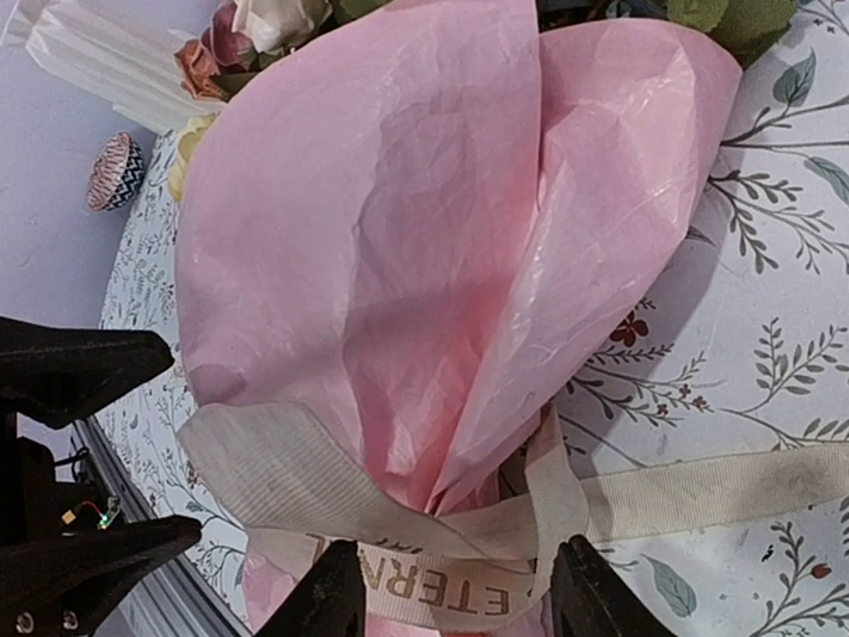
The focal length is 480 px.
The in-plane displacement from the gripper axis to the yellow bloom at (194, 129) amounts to 0.125 meters to the left and 0.085 meters up.
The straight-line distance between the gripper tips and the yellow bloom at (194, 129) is 0.215 meters.
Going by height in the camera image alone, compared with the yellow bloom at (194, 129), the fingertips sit lower.
